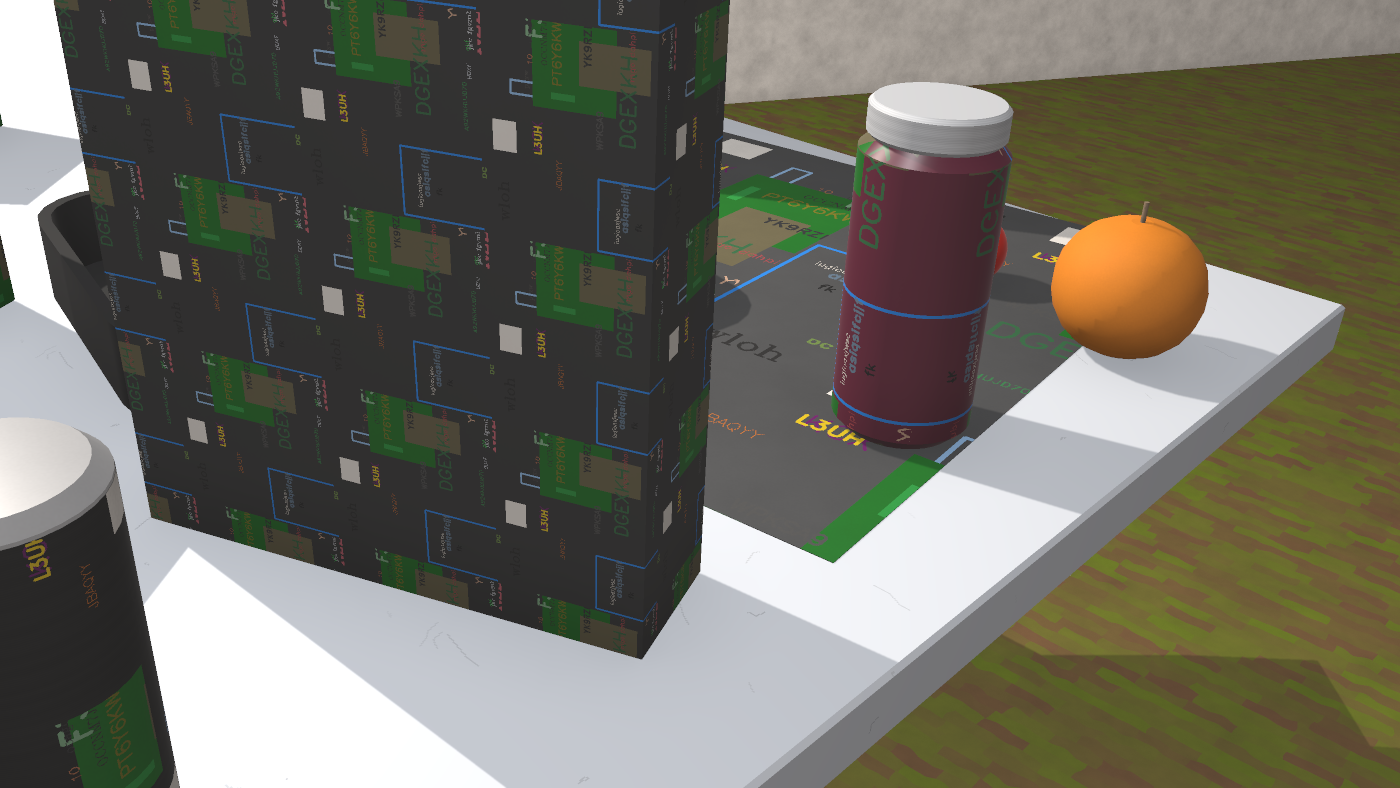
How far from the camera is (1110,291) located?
2.033ft

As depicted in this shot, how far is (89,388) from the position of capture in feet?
1.926

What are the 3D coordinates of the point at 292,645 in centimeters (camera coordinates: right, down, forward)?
(-13.7, 8.4, 43.9)

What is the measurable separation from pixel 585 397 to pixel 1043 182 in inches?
100.94

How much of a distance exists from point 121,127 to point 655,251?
0.186 m

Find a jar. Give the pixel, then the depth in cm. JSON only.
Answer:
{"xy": [920, 261], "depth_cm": 52.2}

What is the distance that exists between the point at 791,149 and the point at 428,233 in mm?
574

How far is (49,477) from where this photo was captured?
28.0 centimetres

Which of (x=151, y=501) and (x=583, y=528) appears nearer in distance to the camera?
(x=583, y=528)

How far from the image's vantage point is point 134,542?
1.595 feet

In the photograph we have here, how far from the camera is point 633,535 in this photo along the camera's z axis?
1.367ft

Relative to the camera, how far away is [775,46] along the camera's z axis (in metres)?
3.207

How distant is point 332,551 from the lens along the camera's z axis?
47.1cm

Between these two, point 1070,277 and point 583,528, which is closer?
point 583,528

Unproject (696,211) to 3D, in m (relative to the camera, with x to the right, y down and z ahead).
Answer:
(-0.001, -0.055, 0.396)

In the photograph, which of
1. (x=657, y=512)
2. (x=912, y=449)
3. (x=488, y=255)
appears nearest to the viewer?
(x=488, y=255)

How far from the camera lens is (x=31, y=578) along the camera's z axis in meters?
0.271

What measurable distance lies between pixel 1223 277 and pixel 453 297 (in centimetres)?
52.2
